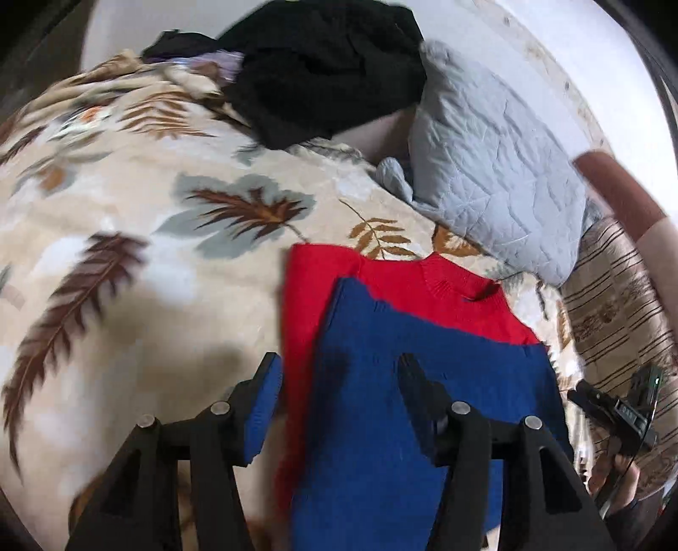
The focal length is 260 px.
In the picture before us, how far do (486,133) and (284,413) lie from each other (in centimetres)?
47.2

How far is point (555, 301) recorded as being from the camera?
0.483m

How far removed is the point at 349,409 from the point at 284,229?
172 millimetres

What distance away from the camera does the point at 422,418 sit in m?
0.081

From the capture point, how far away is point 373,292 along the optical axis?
23.2 centimetres

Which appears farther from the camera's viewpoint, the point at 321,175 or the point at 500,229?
the point at 500,229

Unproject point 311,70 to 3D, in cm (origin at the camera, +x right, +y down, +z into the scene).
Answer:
(-4.1, -34.4, 29.4)

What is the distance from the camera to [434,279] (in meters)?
0.289

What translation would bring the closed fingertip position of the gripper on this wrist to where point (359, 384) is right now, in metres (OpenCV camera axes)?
(0.014, 0.026, 0.031)

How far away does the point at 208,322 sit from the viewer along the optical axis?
16.2 centimetres

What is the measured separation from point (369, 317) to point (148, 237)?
0.194 metres

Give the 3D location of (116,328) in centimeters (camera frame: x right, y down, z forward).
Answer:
(-14.7, 2.5, 12.4)

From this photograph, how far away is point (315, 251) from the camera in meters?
0.214

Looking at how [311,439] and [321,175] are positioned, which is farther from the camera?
[321,175]

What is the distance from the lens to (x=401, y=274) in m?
0.267

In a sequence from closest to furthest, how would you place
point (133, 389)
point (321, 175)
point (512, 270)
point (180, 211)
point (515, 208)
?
point (133, 389), point (180, 211), point (321, 175), point (515, 208), point (512, 270)

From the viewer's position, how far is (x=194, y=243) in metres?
0.187

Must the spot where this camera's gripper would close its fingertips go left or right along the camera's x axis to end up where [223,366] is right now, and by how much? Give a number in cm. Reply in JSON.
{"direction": "left", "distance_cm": 7.3}

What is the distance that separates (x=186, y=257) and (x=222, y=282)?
1.49 inches

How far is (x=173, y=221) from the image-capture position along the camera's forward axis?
7.43 inches

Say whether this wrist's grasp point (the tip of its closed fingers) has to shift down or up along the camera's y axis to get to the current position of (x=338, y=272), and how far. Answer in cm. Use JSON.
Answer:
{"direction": "up", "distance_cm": 5.0}

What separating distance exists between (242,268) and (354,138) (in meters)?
0.365

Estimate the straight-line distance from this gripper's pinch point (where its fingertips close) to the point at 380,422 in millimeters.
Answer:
59

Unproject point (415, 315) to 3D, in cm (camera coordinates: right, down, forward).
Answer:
(7.7, 2.4, 24.9)

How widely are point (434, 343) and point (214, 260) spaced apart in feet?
0.657

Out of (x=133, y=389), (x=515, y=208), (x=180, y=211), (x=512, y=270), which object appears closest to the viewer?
(x=133, y=389)

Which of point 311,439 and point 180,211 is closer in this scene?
point 311,439
